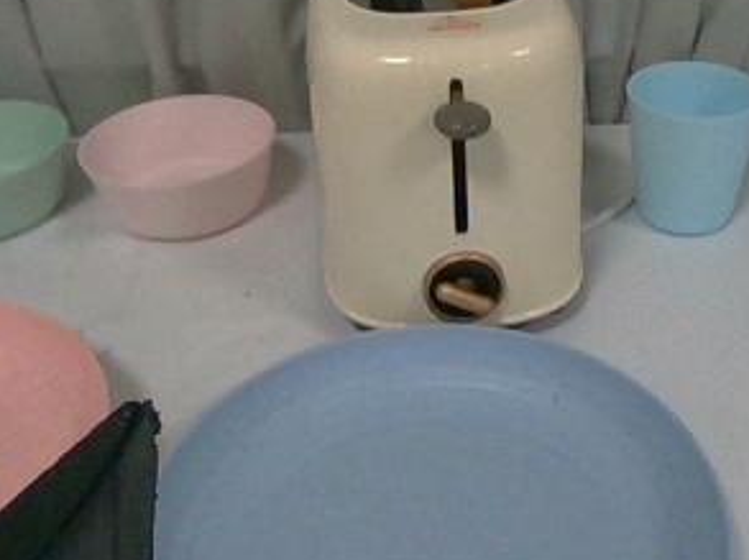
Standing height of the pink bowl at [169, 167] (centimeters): 4.4
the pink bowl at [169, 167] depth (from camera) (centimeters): 66.6
